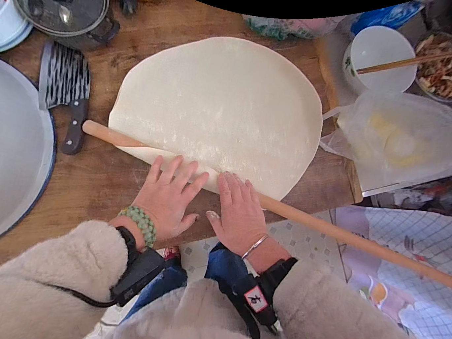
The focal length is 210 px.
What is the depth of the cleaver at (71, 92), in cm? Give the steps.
Edge pixels: (74, 49), (63, 153)
True size ≈ 20.7 cm
Size in the image = sqrt((74 - 63)^2 + (153 - 49)^2) = 105 px
Distance from the camera = focal length * true size / size in the image = 210 * 20.7 / 105 = 41.4 cm
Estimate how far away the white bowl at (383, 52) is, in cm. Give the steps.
Edge pixels: (342, 66), (417, 66)
True size ≈ 17.3 cm
Size in the image = 417 - 342 = 75 px
Distance from the camera = focal length * true size / size in the image = 210 * 17.3 / 75 = 48.4 cm
